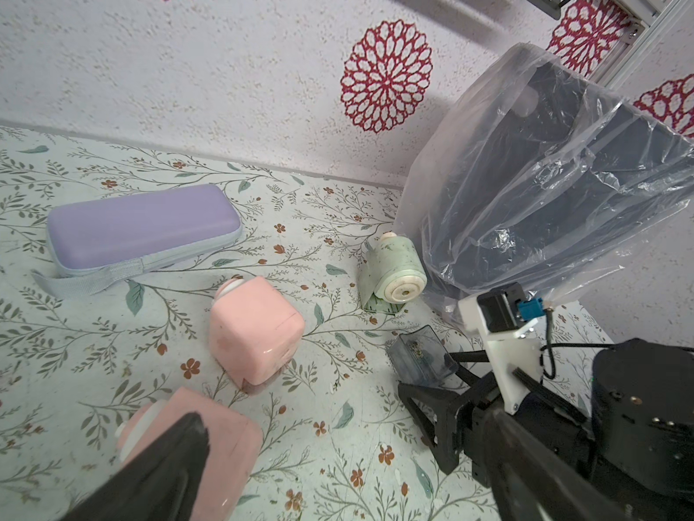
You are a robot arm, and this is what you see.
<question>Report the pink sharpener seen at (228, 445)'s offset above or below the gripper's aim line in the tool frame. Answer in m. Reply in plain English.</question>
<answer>Shift 0.079 meters down.</answer>
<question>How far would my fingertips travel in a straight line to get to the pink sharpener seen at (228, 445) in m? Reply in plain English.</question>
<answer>0.116 meters in a straight line.</answer>
